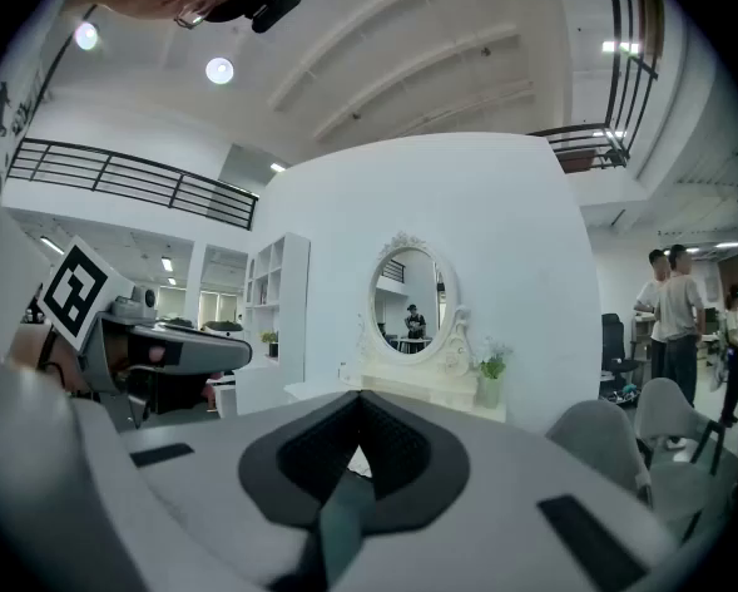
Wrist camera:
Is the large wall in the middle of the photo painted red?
No, it's white.
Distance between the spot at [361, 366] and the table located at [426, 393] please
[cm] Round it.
~42cm.
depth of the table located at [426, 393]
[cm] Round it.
~79cm.
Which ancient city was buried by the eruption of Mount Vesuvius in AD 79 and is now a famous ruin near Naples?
The Roman city of Pompeii was buried by that eruption.
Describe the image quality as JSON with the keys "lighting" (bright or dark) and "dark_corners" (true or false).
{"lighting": "bright", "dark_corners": true}
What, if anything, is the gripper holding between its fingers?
Nothing that can be clearly seen.
